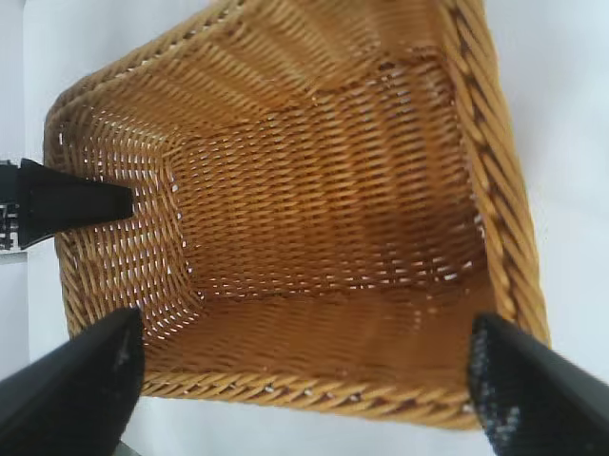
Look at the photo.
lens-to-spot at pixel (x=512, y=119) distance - 26.6 centimeters
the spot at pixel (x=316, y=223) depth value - 33.7 centimeters
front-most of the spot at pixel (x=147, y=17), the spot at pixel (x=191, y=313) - The spot at pixel (x=191, y=313)
